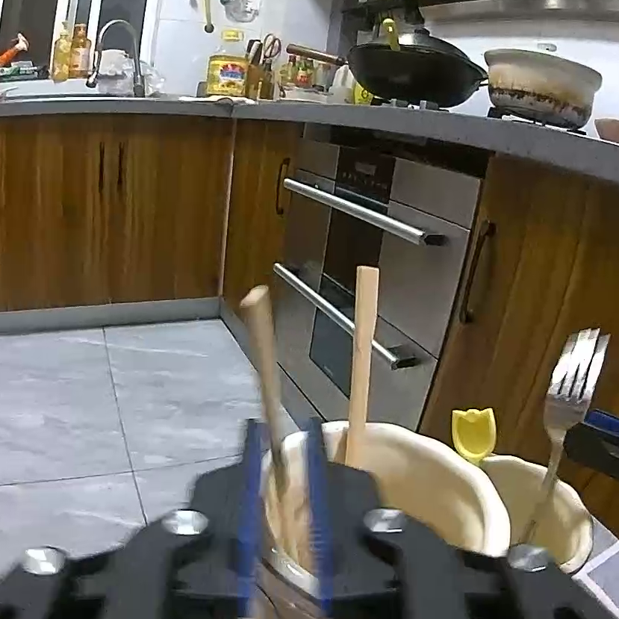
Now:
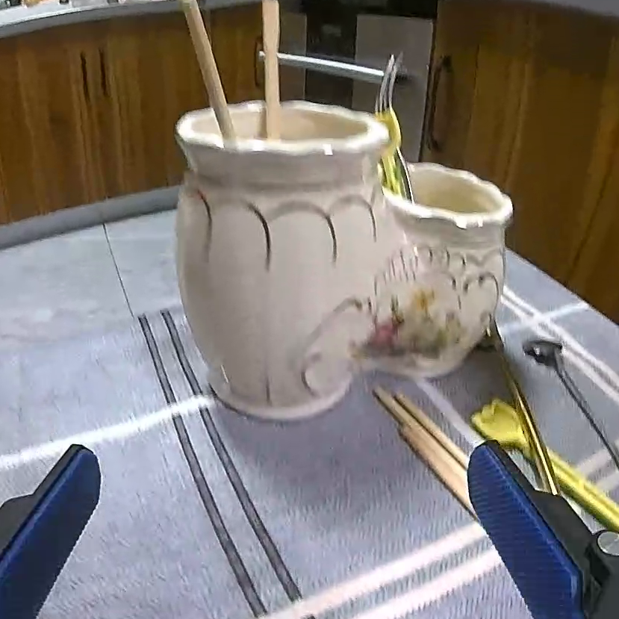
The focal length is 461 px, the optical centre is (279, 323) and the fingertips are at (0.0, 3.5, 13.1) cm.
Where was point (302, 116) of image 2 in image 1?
[391, 446]
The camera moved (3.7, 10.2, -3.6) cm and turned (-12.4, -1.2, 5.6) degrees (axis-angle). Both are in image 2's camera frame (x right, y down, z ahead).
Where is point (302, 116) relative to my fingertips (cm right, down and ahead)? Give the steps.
Same point in image 1: (391, 446)
Lens distortion: too large to triangulate
Depth ≈ 19.8 cm
Right of the camera ≈ 1.0 cm
Down from the camera ≈ -9.6 cm
Offset = (right, down, depth) − fingertips = (1.0, -9.6, 19.8) − (0.0, 3.5, 13.1) = (1.0, -13.1, 6.7) cm
Is that point where the fingertips would close? no
